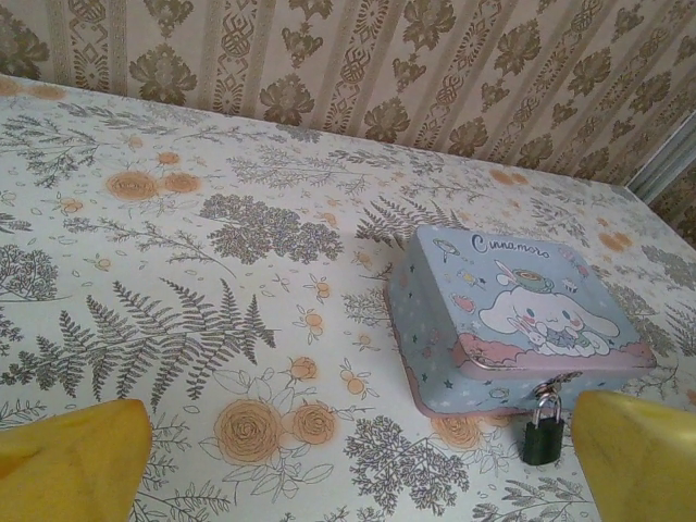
Do you think the surface at (461,388) or the surface at (525,423) is closer to the camera?
a: the surface at (525,423)
b: the surface at (461,388)
b
Determine the distance from the blue tin seen at (511,315) to the little padlock seen at (544,433).
a: 8.5 cm
b: 18.0 cm
a
What's the depth to the surface at (124,494)?
a: 8.6 cm
b: 17.5 cm
c: 35.6 cm
d: 72.5 cm
a
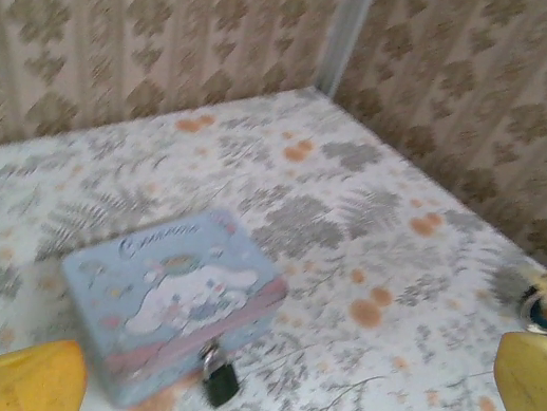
Do you think the surface at (516,360) or the surface at (17,335) is closer to the camera?
a: the surface at (516,360)
b: the surface at (17,335)
a
Determine the distance from the cartoon tin seen at (172,291) to the surface at (40,278).
a: 15.9 cm
b: 32.8 cm
a
What's the depth to the cartoon tin seen at (172,291)?
a: 127.6 cm
b: 36.6 cm
c: 68.3 cm
b
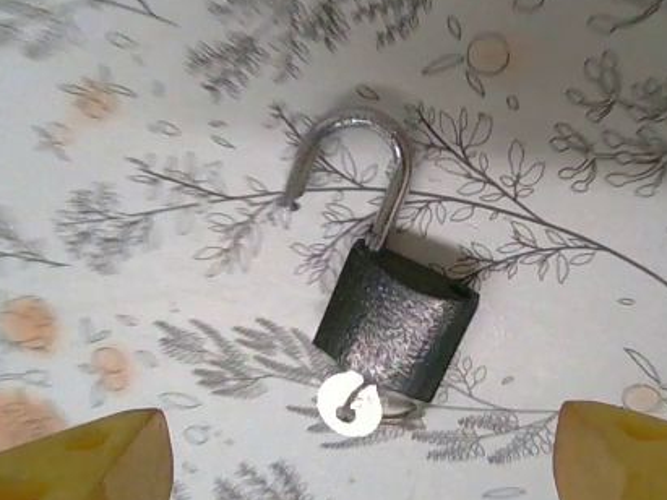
Do you think the surface at (46,463) or the surface at (78,85) is closer to the camera?
a: the surface at (78,85)
b: the surface at (46,463)
b
Determine the distance from the padlock seen at (396,322) to the surface at (576,5).
a: 2.9 cm
b: 7.9 cm
c: 4.7 cm
b
What's the depth to the surface at (362,276)?
a: 22.1 cm
b: 14.5 cm
b
